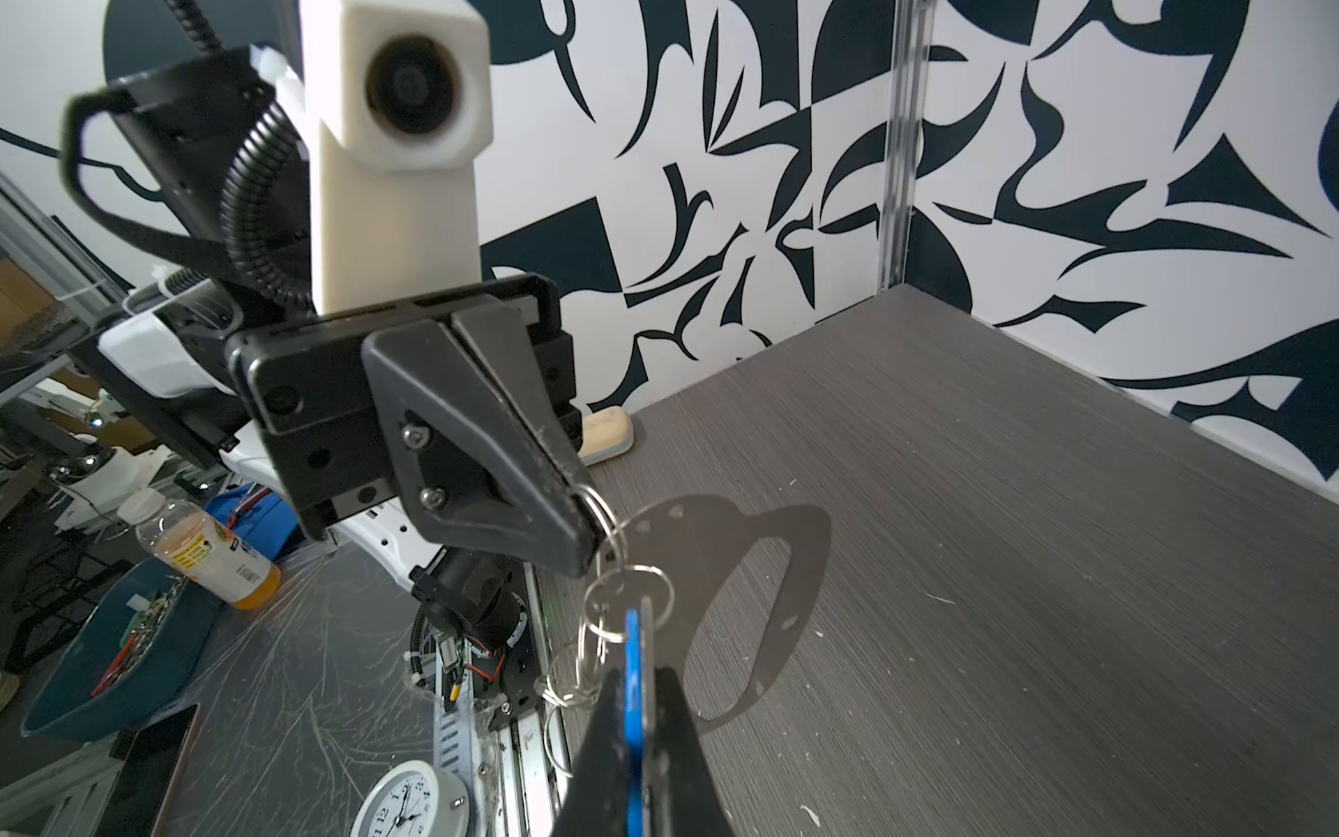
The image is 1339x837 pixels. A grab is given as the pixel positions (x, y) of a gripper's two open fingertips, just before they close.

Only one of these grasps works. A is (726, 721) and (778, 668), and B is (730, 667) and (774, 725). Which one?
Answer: B

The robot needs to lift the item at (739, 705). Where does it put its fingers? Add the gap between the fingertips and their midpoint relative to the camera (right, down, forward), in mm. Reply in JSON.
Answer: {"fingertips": [[736, 676], [766, 716]], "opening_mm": 39, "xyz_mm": [101, 230, 422]}

